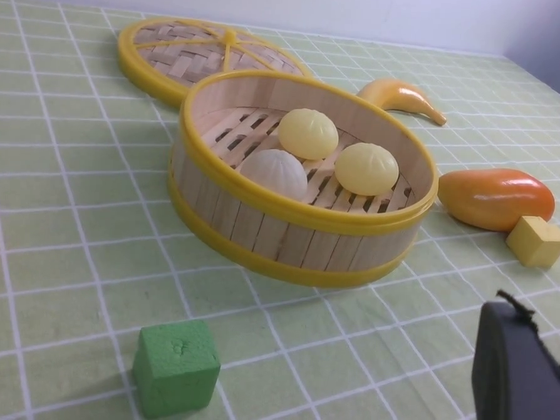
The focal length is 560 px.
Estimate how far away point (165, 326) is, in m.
0.296
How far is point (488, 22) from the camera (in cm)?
115.0
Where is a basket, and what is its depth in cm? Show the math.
Position in the image: (327, 240)
Endpoints: (179, 136), (419, 226)
Apparent size = sqrt((419 - 179)^2 + (226 - 136)^2) = 256 px
Actual size ≈ 18.8 cm
Distance = focal length * actual size / apparent size = 560 * 18.8 / 256 = 41.1 cm
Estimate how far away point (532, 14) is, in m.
1.214
